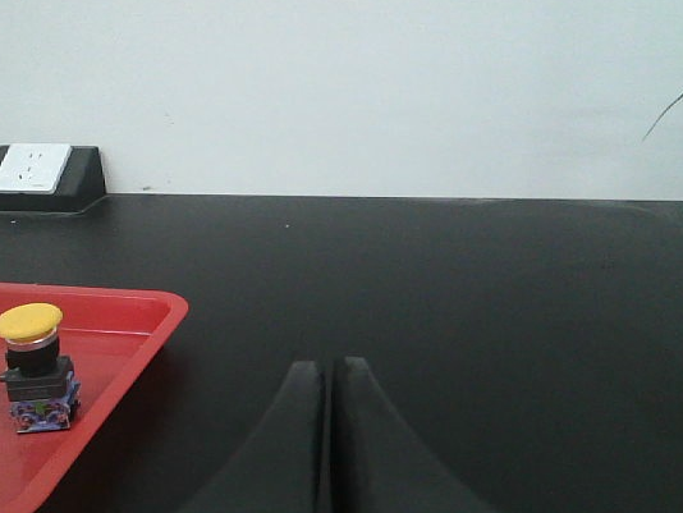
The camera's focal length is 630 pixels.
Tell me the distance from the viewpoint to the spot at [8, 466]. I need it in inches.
Looks like 14.8 inches.
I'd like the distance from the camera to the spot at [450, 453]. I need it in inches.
Estimated at 15.4 inches.
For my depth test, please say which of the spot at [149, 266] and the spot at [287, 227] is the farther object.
The spot at [287, 227] lies farther out.
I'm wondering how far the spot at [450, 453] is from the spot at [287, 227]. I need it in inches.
Approximately 16.7 inches.
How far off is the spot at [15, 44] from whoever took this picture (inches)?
Looks like 32.8 inches.
